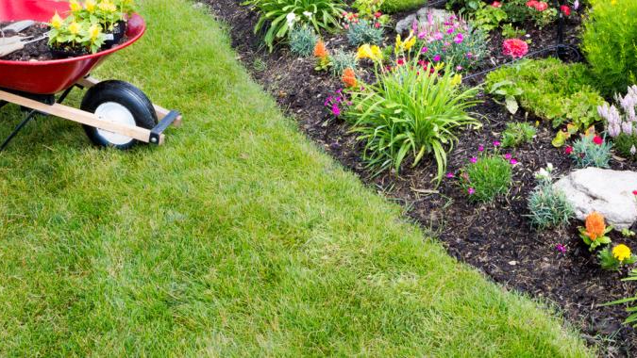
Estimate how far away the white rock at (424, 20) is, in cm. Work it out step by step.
Edge pixels: (398, 21), (450, 19)
Physical size ≈ 35.8 cm
Size in pixels = √((450 − 398)² + (21 − 19)²) = 52 px
Focal length ≈ 660 px
Distance from the camera = focal length × physical size ÷ size in pixels = 660 × 35.8 ÷ 52 = 454.4 cm
